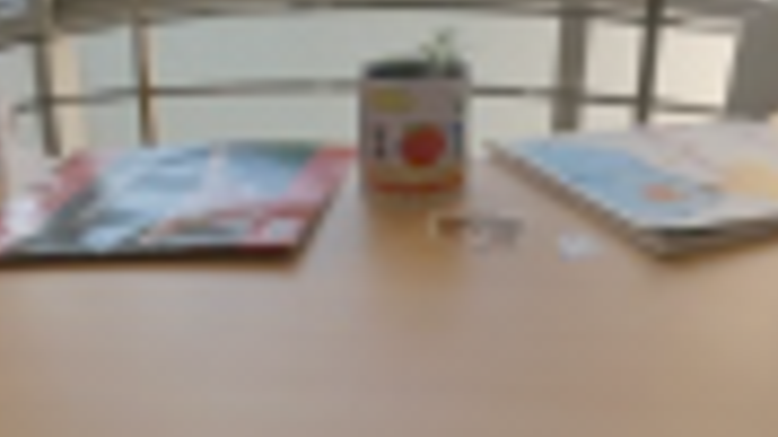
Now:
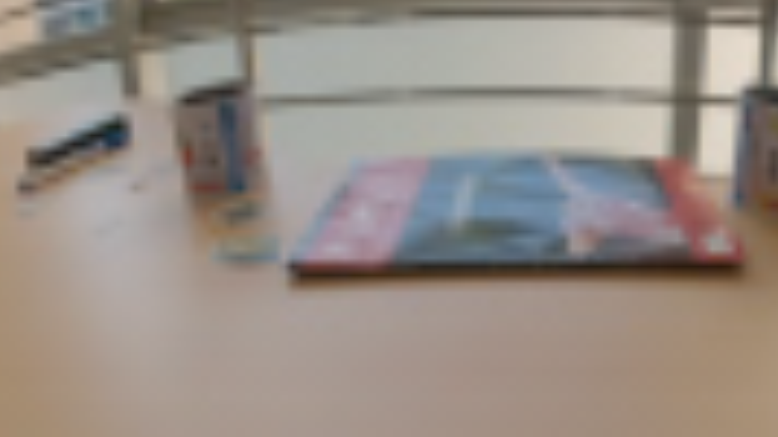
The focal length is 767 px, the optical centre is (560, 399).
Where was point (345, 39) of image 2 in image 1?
[236, 29]
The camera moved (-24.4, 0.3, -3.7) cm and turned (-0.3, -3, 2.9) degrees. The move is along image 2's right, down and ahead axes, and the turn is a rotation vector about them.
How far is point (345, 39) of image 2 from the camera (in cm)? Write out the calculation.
Same point in image 1: (236, 29)
Lens distortion: too large to triangulate
Depth by eye ≈ 177.8 cm
